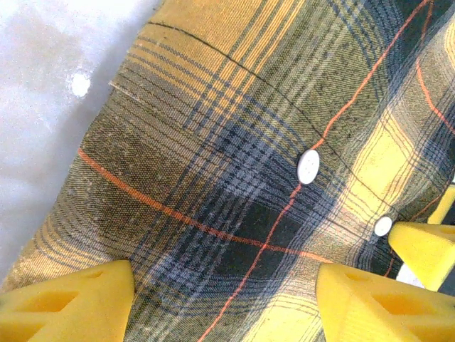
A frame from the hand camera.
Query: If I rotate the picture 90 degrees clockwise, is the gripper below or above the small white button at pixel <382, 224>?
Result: Above.
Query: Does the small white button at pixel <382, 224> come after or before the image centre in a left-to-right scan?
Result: After.
